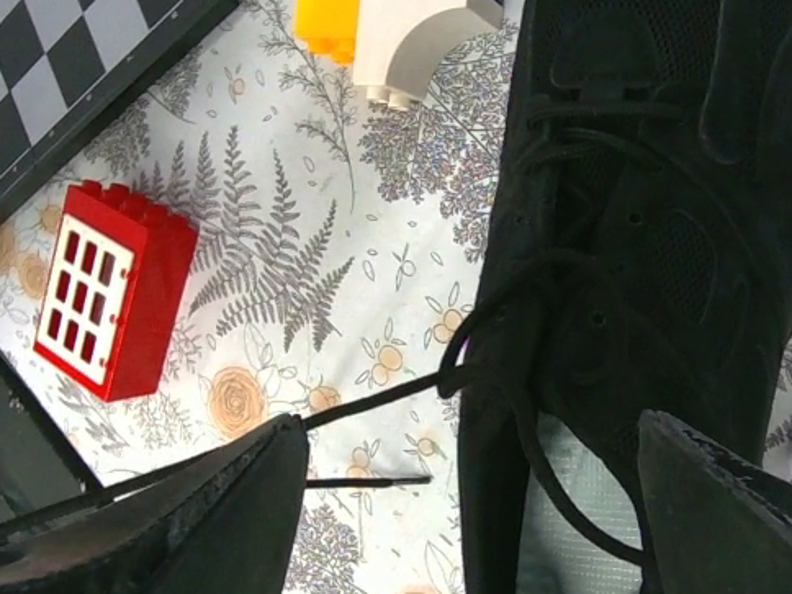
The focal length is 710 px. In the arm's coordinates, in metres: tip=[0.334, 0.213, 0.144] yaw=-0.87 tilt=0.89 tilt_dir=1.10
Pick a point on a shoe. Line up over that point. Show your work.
Shoe: at (660, 182)
Where the gripper would land: (535, 397)
Error right in the picture ≈ 0.025 m
Error up in the picture ≈ 0.056 m
Picture right, in the arm's axes = (cos(yaw), sin(yaw)) = (cos(-0.87), sin(-0.87)) = (0.645, -0.764)
Picture up, in the arm's axes = (-sin(yaw), cos(yaw)) = (0.764, 0.645)
Move = error right × picture right + error up × picture up = 0.025 × (0.645, -0.764) + 0.056 × (0.764, 0.645) = (0.059, 0.017) m
Target = tip + move = (0.334, 0.213) + (0.059, 0.017) = (0.393, 0.230) m
Distance to move = √(0.059² + 0.017²) = 0.061 m
Already lined up (within 0.02 m)? 0.061 ≥ 0.02, so no
